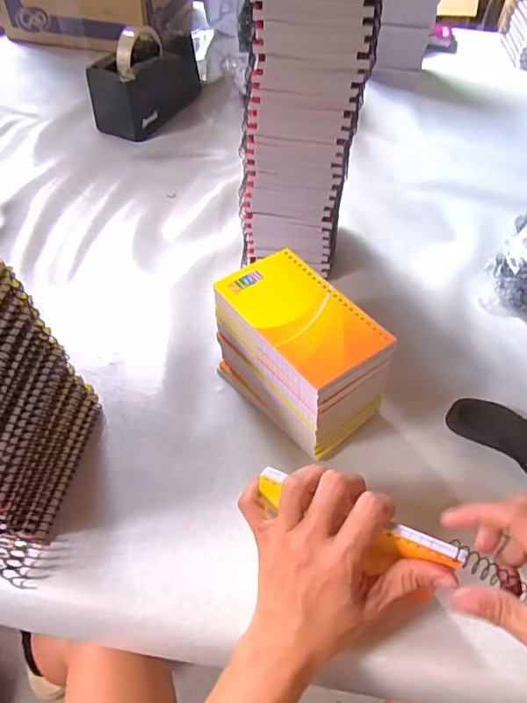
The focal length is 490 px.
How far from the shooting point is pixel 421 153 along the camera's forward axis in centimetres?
75.4

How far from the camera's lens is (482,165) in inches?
28.78

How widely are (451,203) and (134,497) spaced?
21.45 inches

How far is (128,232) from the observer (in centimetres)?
60.8

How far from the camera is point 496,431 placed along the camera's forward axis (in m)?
0.42

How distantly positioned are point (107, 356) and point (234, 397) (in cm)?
12.8

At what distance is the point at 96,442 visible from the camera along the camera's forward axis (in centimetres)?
41.7

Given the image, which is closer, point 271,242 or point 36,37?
point 271,242

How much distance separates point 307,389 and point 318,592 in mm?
131

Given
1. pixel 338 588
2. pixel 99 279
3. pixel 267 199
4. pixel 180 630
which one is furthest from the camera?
pixel 99 279

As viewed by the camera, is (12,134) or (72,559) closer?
(72,559)

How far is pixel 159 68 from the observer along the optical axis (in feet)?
2.38

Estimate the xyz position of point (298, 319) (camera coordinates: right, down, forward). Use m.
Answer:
(0.027, -0.025, 0.380)

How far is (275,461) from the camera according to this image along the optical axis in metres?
0.42

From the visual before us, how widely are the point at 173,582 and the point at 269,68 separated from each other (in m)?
0.40

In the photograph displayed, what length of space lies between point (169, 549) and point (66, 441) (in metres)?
0.12

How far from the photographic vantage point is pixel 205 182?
25.91 inches

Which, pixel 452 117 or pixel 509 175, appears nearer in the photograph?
pixel 509 175

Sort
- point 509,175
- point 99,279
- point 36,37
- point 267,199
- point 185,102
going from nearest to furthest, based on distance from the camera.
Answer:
point 267,199, point 99,279, point 509,175, point 185,102, point 36,37

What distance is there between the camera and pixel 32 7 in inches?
33.92

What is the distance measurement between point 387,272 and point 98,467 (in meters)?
0.38

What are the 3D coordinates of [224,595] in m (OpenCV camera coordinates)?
(-0.028, 0.172, 0.348)

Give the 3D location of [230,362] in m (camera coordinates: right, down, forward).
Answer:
(-0.030, 0.010, 0.454)
